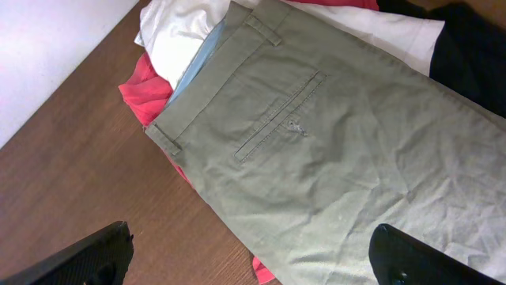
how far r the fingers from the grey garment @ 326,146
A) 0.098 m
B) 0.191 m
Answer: B) 0.191 m
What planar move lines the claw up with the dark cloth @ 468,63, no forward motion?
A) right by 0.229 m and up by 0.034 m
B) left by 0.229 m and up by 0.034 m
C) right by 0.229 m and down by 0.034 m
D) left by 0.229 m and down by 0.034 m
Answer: A) right by 0.229 m and up by 0.034 m
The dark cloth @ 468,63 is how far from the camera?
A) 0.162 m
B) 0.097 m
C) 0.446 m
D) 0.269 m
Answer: D) 0.269 m
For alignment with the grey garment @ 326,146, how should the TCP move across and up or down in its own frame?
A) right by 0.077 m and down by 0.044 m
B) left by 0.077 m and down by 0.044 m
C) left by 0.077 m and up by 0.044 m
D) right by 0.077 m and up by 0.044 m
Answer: A) right by 0.077 m and down by 0.044 m
